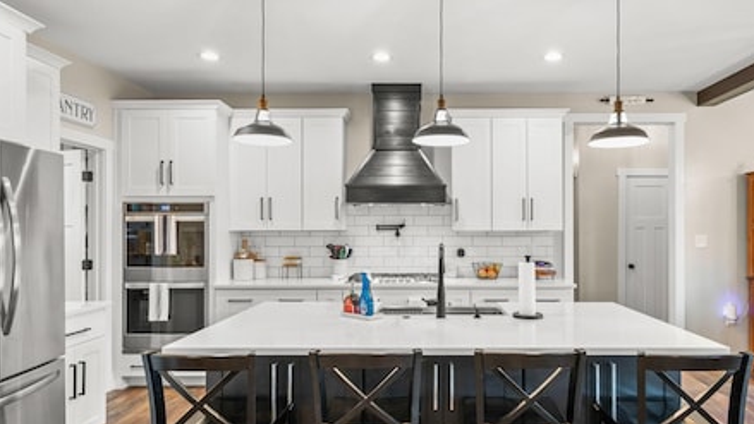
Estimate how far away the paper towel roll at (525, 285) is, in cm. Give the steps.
Opposite edges: (527, 260), (526, 317)
True size ≈ 30.2 cm
Size in pixels = √((527 − 526)² + (317 − 260)²) = 57 px
Focal length ≈ 560 px
Distance from the camera = focal length × true size / size in pixels = 560 × 30.2 / 57 = 296.7 cm
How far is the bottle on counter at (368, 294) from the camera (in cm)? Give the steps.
Opposite edges: (366, 272), (367, 316)
True size ≈ 23.0 cm
Size in pixels = √((367 − 366)² + (316 − 272)²) = 44 px
Distance from the camera = focal length × true size / size in pixels = 560 × 23.0 / 44 = 292.7 cm
